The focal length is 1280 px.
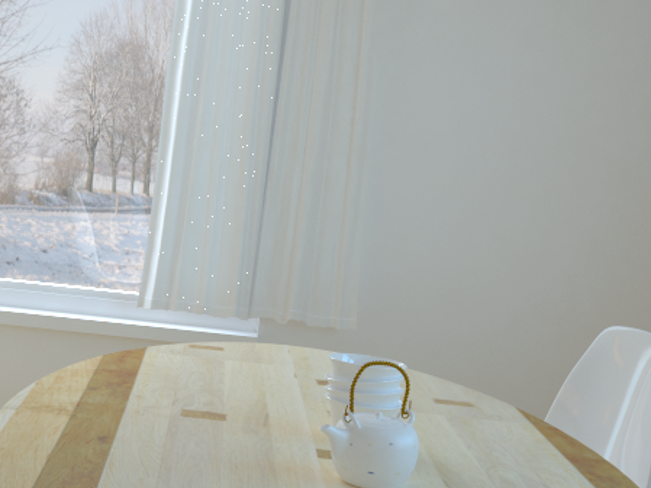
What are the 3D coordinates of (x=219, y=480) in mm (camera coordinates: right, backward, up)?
(-174, -2098, -387)

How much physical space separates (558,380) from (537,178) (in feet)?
2.45

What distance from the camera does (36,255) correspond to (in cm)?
470

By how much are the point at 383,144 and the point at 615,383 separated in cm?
161

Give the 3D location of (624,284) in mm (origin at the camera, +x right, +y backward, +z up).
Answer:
(1087, -4774, -148)

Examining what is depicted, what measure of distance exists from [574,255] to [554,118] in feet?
1.66

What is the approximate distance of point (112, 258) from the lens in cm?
472

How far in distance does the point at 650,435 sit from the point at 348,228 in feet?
5.56

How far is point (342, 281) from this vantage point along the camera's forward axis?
4607mm

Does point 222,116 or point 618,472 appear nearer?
point 618,472

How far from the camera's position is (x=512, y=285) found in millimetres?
4746

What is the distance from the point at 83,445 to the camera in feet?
7.23

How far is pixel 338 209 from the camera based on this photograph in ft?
15.1

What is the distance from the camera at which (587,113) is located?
15.4 ft

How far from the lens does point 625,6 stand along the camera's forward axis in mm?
4679

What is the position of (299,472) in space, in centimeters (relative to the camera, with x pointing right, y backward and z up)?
(-5, -220, -39)

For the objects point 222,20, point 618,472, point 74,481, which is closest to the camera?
point 74,481

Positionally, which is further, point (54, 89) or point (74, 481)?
point (54, 89)

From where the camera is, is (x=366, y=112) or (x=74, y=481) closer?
(x=74, y=481)

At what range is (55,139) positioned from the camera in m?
4.66

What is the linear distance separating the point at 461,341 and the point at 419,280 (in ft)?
0.90

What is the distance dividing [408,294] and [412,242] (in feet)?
0.63

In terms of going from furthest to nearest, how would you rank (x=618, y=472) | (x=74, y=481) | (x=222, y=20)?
(x=222, y=20), (x=618, y=472), (x=74, y=481)
